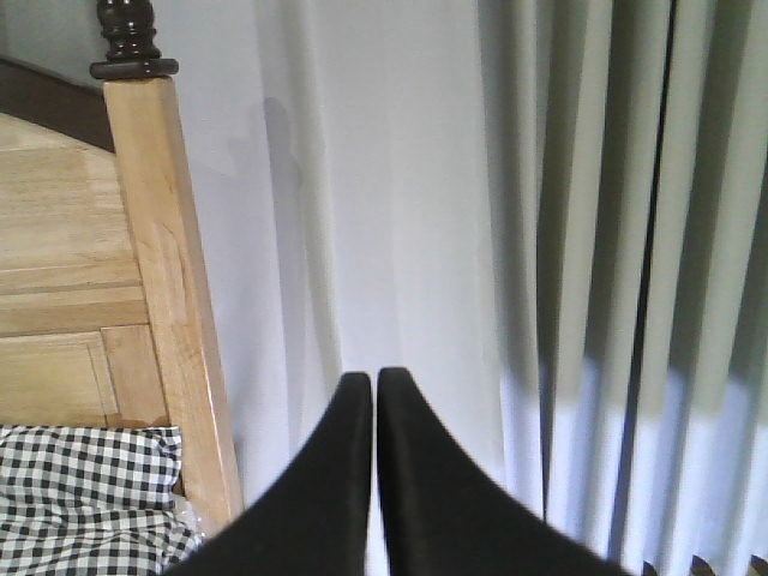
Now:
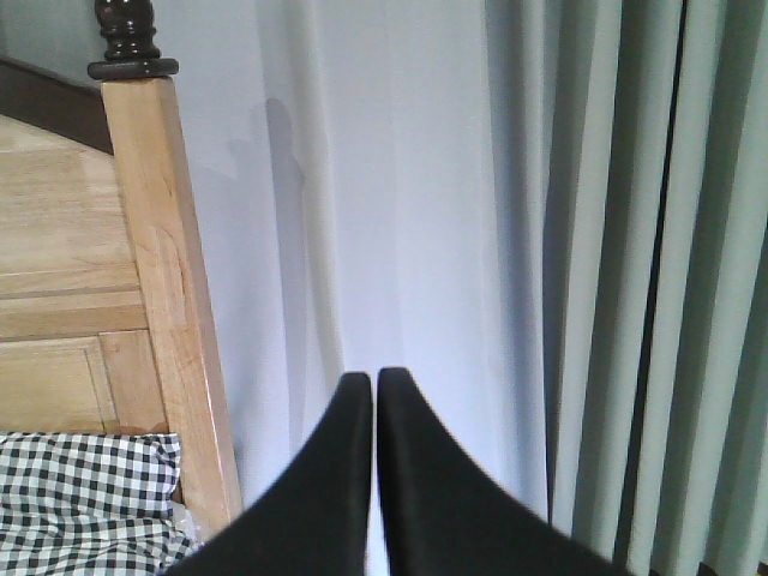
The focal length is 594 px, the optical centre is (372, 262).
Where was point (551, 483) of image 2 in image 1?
[546, 476]
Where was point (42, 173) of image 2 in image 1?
[45, 171]
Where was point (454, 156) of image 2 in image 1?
[448, 154]
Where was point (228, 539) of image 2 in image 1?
on the gripper
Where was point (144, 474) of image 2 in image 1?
[146, 466]
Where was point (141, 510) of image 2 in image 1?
[142, 501]
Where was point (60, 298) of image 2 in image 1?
[63, 293]
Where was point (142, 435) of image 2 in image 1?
[143, 428]
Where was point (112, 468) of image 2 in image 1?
[114, 461]
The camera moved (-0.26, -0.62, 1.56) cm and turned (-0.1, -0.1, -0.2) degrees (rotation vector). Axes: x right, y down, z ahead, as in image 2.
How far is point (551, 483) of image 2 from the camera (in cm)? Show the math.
Match in image 1: (546, 476)
Lens distortion: small
Without the rotation = (546, 476) rotated by (0.1, 0.1, 0.2) degrees = (546, 476)
Shift in y = 476 − 483 = -7 px, too small to triangulate
Depth by eye ≈ 104.5 cm
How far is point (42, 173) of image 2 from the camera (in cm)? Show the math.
Match in image 1: (45, 171)
Lens distortion: small
Without the rotation = (45, 171) rotated by (0.1, 0.1, 0.2) degrees = (47, 169)
Shift in x = 47 − 42 = 5 px, too small to triangulate
Depth by eye ≈ 68.1 cm
